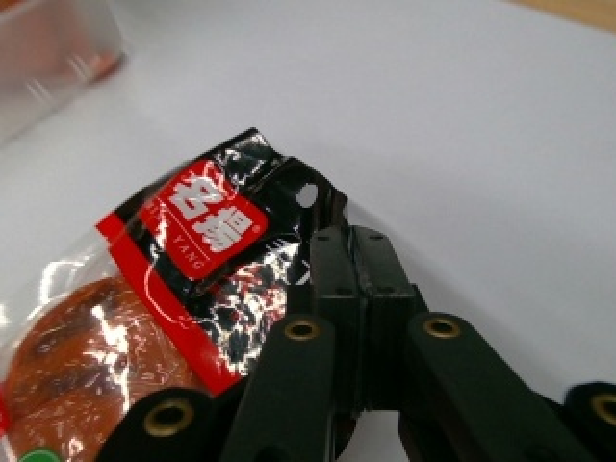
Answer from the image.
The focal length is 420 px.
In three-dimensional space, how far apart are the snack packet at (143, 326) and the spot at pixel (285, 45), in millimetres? Close to 172 mm.
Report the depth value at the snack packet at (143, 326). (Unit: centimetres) Looks like 12.5 cm.
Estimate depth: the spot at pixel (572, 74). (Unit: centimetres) 18.1 cm from the camera.
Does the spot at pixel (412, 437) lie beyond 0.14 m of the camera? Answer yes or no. No
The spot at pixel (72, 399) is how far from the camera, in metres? Roughly 0.116 m from the viewpoint.
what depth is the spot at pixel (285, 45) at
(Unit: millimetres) 230 mm from the camera.
